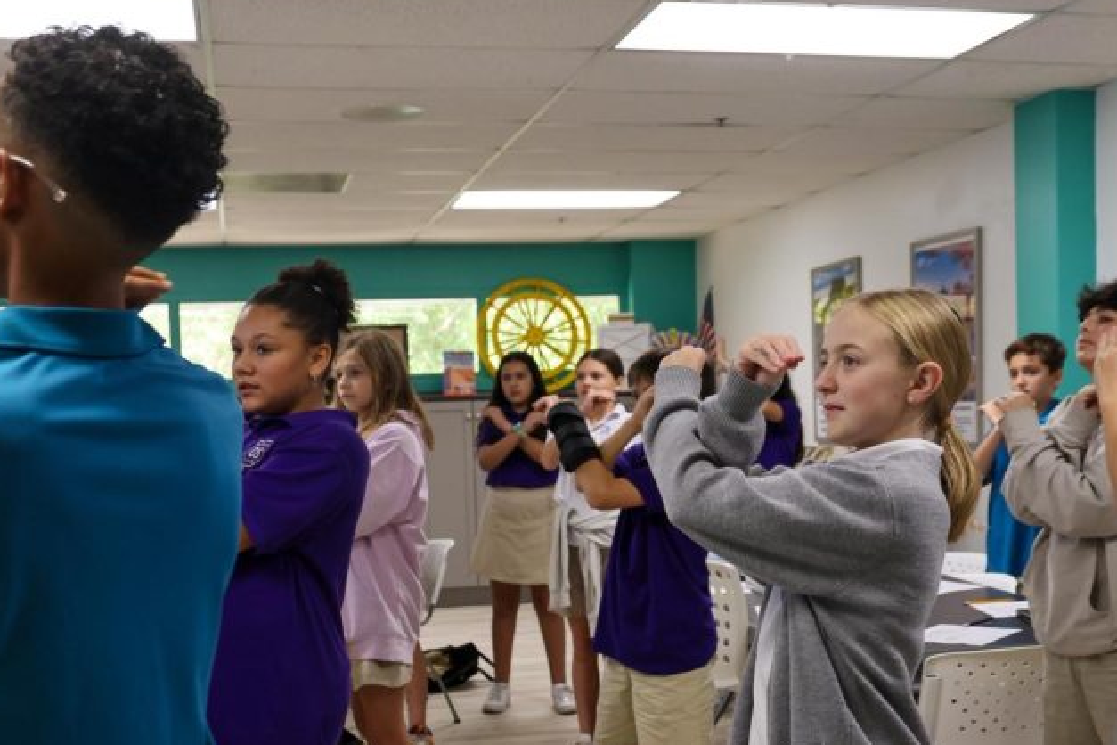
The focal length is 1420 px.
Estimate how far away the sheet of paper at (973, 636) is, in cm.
346.5
